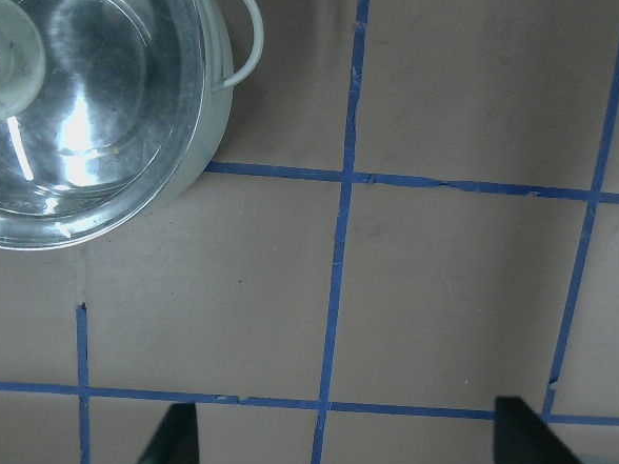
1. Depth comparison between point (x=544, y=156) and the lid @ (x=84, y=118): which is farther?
point (x=544, y=156)
